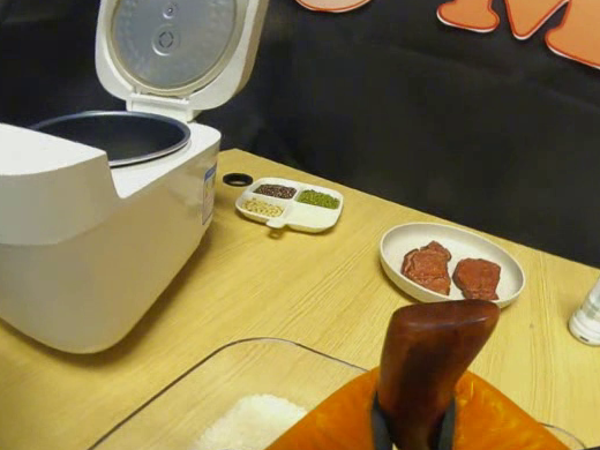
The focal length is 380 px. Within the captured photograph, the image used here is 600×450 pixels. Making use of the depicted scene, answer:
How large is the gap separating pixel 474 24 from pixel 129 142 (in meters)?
0.620

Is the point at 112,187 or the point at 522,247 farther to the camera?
the point at 522,247

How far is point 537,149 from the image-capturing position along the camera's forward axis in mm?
561

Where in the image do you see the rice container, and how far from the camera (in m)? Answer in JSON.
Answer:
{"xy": [212, 428], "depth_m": 0.236}

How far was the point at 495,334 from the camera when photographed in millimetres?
354

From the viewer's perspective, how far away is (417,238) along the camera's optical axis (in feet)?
1.776

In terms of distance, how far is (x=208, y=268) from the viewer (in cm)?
44.4

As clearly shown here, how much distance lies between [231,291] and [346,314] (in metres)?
0.130

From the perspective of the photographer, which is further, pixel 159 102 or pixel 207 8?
pixel 159 102

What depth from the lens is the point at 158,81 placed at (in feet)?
1.495

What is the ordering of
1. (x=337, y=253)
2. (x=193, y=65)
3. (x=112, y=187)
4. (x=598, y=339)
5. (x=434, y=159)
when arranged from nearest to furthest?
(x=112, y=187)
(x=598, y=339)
(x=193, y=65)
(x=337, y=253)
(x=434, y=159)

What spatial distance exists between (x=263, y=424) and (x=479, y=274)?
35.6cm

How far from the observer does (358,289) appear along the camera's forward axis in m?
0.433

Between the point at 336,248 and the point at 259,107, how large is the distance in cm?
57.3

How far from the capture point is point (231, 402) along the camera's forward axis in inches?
10.41

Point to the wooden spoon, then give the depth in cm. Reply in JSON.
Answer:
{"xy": [426, 359], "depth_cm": 8.6}

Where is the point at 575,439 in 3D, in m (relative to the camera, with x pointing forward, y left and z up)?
(0.203, -0.211, -0.220)

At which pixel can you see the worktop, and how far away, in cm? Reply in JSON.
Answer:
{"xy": [316, 301], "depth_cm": 40.5}

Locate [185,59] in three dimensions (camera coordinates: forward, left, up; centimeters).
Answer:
(41.5, 16.1, 22.6)

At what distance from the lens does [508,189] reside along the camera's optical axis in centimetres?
62.3
